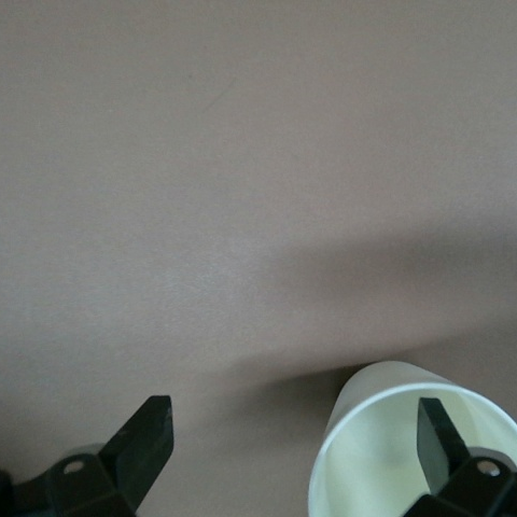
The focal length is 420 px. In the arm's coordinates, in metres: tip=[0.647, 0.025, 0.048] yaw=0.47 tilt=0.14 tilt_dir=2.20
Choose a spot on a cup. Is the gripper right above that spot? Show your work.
Cup: pixel (388, 432)
Spot straight below the gripper: (304, 387)
Gap right in the image ≈ 0.043 m
Gap up in the image ≈ -0.023 m
Image right, in the arm's axes = (cos(yaw), sin(yaw)) = (cos(0.47), sin(0.47)) = (0.892, 0.453)
Image up, in the arm's axes = (-sin(yaw), cos(yaw)) = (-0.453, 0.892)
Move = gap right * image right + gap up * image up = 0.043 * (0.892, 0.453) + (-0.023) * (-0.453, 0.892) = (0.049, -0.001) m
New position = tip + move = (0.647, 0.025) + (0.049, -0.001) = (0.696, 0.024) m
Length of the move = sqrt(0.049^2 + (-0.001)^2) = 0.049 m
Lined up (within 0.02 m)? 0.049 >= 0.02, so no
